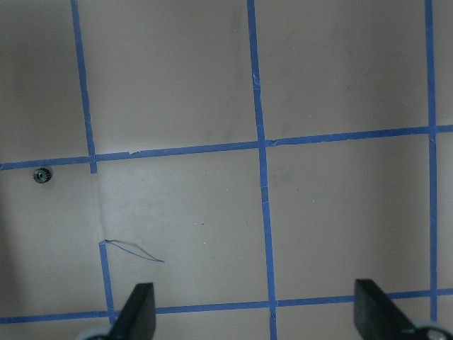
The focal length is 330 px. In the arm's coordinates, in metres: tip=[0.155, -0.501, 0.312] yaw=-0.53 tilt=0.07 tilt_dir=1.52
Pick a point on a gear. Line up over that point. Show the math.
Gear: at (41, 175)
Going straight down, the gripper lands at: (244, 199)
Offset right in the image ≈ -0.295 m
Offset up in the image ≈ 0.042 m
Image right, in the arm's axes = (cos(yaw), sin(yaw)) = (cos(-0.53), sin(-0.53)) = (0.863, -0.506)
Image up, in the arm's axes = (-sin(yaw), cos(yaw)) = (0.506, 0.863)
Move = offset right × image right + offset up × image up = -0.295 × (0.863, -0.506) + 0.042 × (0.506, 0.863) = (-0.233, 0.186) m
New position = tip + move = (0.155, -0.501) + (-0.233, 0.186) = (-0.078, -0.315) m
Distance to move = √((-0.233)² + 0.186²) = 0.298 m
Already lined up (within 0.02 m)? 0.298 ≥ 0.02, so no
